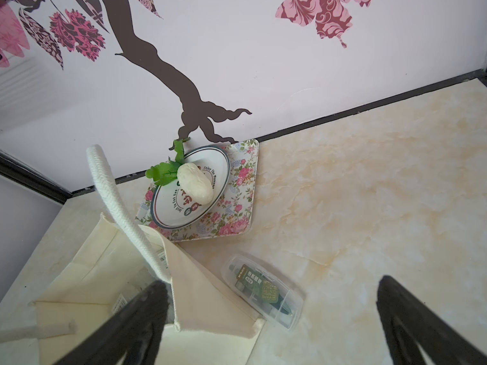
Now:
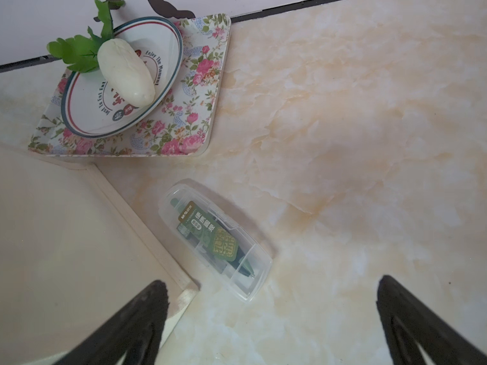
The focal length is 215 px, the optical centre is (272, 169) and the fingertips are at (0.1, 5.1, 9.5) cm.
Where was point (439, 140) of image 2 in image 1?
[402, 205]
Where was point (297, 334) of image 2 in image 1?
[326, 355]
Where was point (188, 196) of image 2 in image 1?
[241, 261]
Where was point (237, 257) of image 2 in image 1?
[278, 300]
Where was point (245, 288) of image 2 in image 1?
[286, 324]
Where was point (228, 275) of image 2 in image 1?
[273, 316]
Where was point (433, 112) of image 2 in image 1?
[395, 188]
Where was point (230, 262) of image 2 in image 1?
[274, 305]
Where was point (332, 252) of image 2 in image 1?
[343, 290]
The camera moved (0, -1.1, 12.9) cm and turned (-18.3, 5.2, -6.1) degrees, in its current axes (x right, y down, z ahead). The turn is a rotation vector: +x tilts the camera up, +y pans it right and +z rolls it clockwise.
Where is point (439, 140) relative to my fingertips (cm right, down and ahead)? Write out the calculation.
In image 1: (402, 205)
Lens distortion: small
With the camera's turn undone = (402, 205) rotated by (18.3, -5.2, 6.1) degrees = (375, 148)
Shift in x = 375 - 439 = -64 px
Pixels from centre = 375 - 272 = 103 px
Depth = (focal length * move right - pixels from centre * move ahead) / shift = (215 * 0 - 103 * 12.9) / (-64) = (0 - 1328.7) / (-64) = -1328.7 / (-64) = 20.8 cm
Right of the camera ~ 16.2 cm
Down from the camera ~ -2.6 cm
Offset = (right, down, depth) - fingertips = (16.2, -2.6, 20.8) - (0.1, 5.1, 9.5) = (16.1, -7.7, 11.3) cm
Would the fingertips close on that exact spot? no
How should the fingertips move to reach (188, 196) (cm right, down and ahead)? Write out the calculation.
In image 1: (241, 261)
Lens distortion: small
With the camera's turn undone = (241, 261) rotated by (18.3, -5.2, 6.1) degrees = (218, 184)
Shift in x = 218 - 188 = 30 px
Pixels from centre = 218 - 272 = -54 px
Depth = (focal length * move right - pixels from centre * move ahead) / shift = (215 * 0 - (-54) * 12.9) / 30 = (0 - (-696.6)) / 30 = 696.6 / 30 = 23.2 cm
Right of the camera = (x - centre x) * depth / focal length = (188 - 272) * 23.2 / 215 = -9.1 cm
Down from the camera = (y - centre y) * depth / focal length = (196 - 169) * 23.2 / 215 = 2.9 cm
Offset = (right, down, depth) - fingertips = (-9.1, 2.9, 23.2) - (0.1, 5.1, 9.5) = (-9.2, -2.2, 13.7) cm
Would the fingertips close on that exact spot? no
